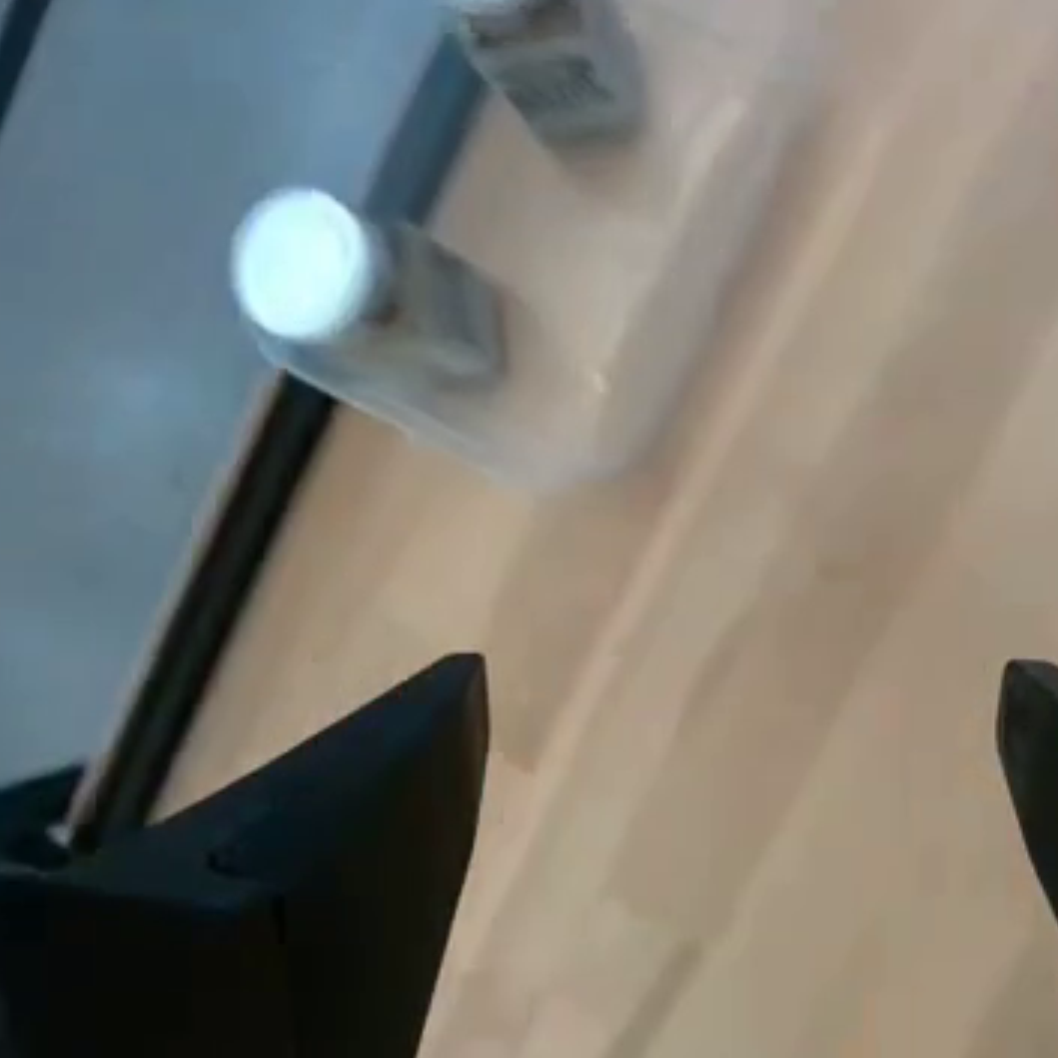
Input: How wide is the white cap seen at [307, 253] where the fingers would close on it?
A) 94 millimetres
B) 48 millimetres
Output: B
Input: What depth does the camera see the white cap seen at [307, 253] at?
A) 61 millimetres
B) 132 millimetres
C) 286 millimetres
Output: C
